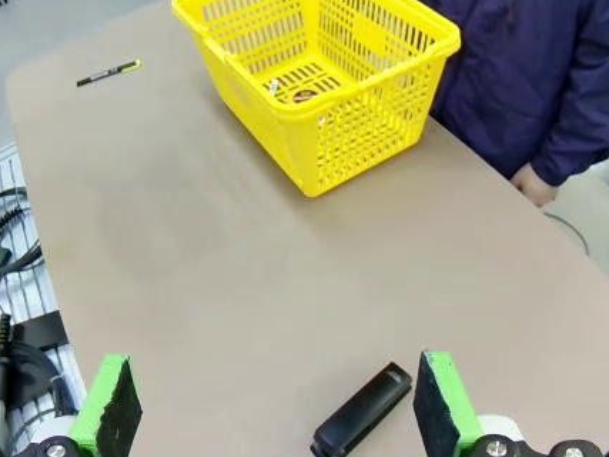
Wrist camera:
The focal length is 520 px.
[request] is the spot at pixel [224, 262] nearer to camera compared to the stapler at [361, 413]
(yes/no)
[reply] No
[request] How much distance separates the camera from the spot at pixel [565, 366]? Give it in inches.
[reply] It's 20.2 in away.
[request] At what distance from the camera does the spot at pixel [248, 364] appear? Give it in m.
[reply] The spot at pixel [248, 364] sits about 0.554 m away.
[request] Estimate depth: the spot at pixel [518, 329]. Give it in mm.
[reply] Its depth is about 549 mm.
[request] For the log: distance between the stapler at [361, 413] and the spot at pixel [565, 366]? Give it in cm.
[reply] approx 24.1 cm
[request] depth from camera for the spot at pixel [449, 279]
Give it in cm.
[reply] 59.6 cm, roughly.
